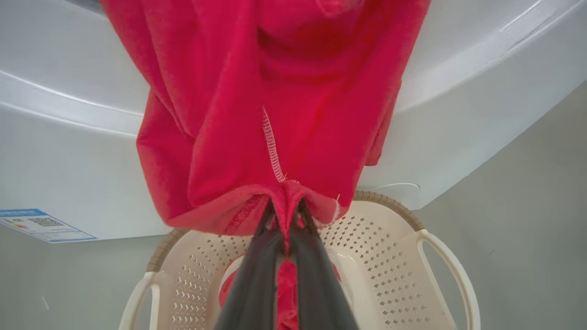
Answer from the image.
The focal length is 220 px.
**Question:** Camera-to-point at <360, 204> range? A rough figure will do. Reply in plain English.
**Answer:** From the viewpoint of this photo, the point at <360, 204> is 12 inches away.

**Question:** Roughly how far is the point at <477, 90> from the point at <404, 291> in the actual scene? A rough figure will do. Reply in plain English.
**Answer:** The point at <477, 90> and the point at <404, 291> sit about 9 inches from each other.

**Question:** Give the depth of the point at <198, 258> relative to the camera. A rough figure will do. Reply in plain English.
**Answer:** From the look of it, the point at <198, 258> is 10 inches from the camera.

